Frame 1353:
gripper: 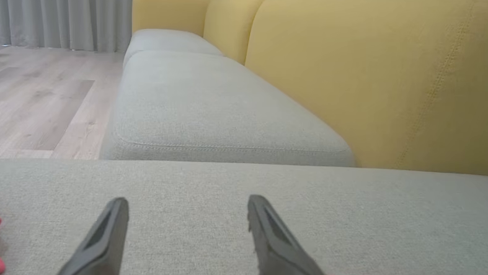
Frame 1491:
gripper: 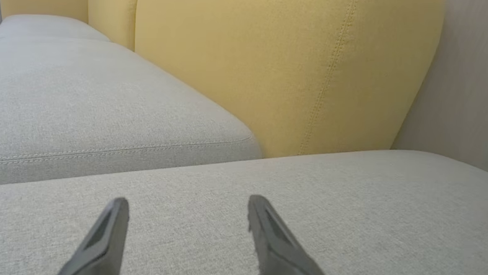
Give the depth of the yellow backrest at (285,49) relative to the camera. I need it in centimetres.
approximately 63.6 centimetres

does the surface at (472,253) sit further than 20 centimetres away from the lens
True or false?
true

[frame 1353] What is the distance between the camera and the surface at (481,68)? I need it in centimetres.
approximately 64.4 centimetres

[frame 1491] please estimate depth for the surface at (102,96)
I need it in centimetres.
approximately 55.3 centimetres

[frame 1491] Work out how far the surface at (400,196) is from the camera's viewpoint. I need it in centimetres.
approximately 36.6 centimetres

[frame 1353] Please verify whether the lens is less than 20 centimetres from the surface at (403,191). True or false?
false

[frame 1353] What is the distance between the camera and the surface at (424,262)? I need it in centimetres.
approximately 30.9 centimetres

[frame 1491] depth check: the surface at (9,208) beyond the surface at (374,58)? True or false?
false

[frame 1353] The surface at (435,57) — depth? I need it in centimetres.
approximately 65.8 centimetres

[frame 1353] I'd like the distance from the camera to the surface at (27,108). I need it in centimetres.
approximately 148.9 centimetres

